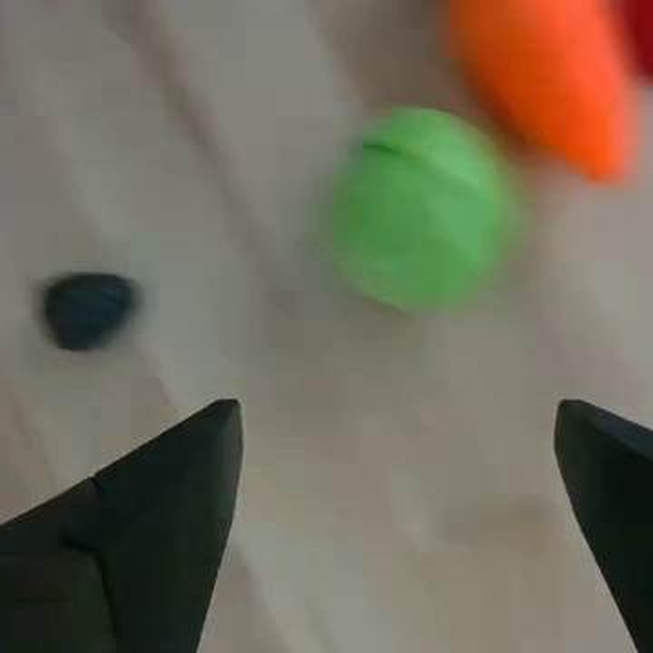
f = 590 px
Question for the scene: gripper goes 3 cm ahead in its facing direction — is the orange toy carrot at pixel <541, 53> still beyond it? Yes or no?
Yes.

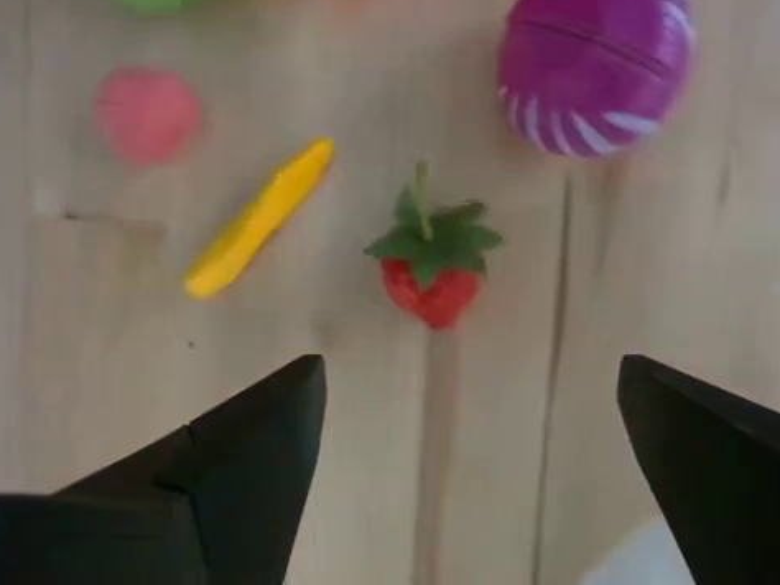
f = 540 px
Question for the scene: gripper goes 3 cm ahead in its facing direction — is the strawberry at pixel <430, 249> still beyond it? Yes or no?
Yes.

